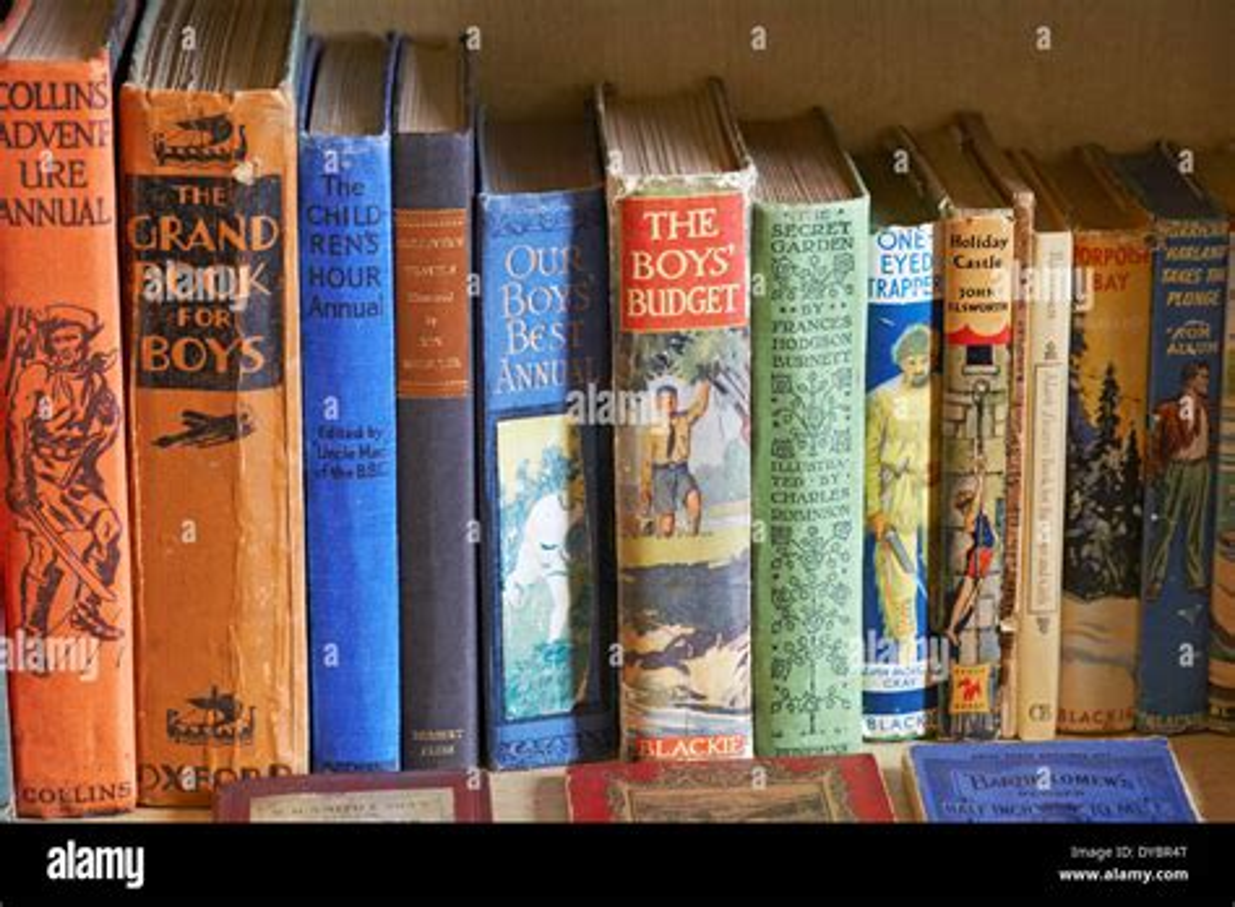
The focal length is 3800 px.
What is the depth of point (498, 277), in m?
1.336
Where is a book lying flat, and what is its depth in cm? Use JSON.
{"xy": [730, 791], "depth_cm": 135.1}
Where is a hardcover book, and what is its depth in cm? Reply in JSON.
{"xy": [347, 402], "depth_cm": 133.4}
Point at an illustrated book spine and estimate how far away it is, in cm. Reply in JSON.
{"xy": [436, 449], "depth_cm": 134.5}
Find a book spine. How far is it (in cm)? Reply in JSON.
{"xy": [214, 436], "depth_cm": 132.6}
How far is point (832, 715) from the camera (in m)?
1.383
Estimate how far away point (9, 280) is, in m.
1.305
